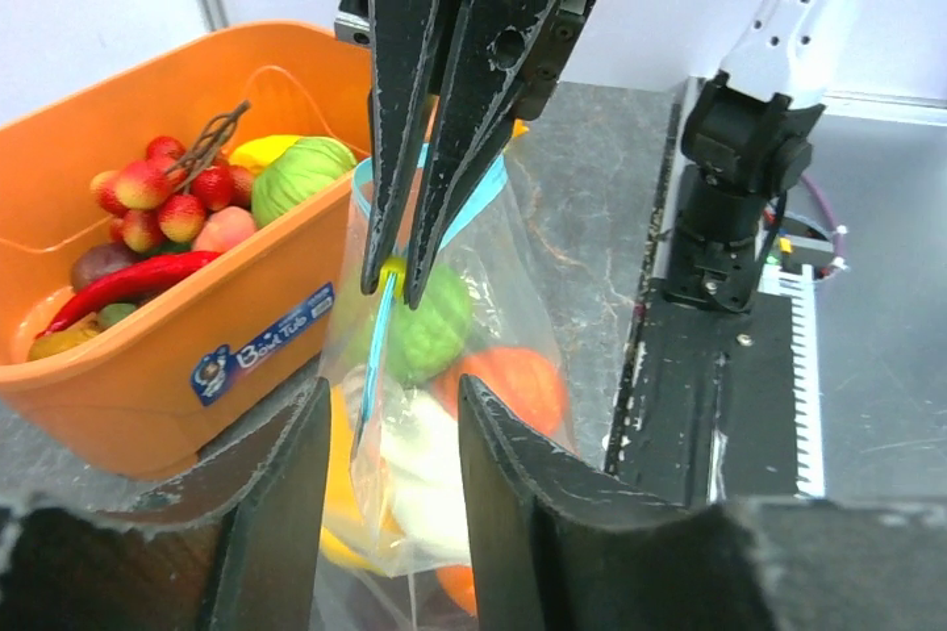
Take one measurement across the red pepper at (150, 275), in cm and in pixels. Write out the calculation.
Actual size ~ 13.4 cm
Edge pixels: (56, 313), (211, 252)
Size in pixels = sqrt((211 - 56)**2 + (313 - 252)**2) = 167 px
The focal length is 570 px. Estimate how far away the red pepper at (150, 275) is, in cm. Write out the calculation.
Depth = focal length * actual size / size in pixels = 570 * 13.4 / 167 = 45.7 cm
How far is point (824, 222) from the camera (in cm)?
53.3
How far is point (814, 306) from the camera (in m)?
0.470
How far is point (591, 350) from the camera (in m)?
0.460
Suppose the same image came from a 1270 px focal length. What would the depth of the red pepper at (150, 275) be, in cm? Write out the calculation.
Depth = focal length * actual size / size in pixels = 1270 * 13.4 / 167 = 101.9 cm
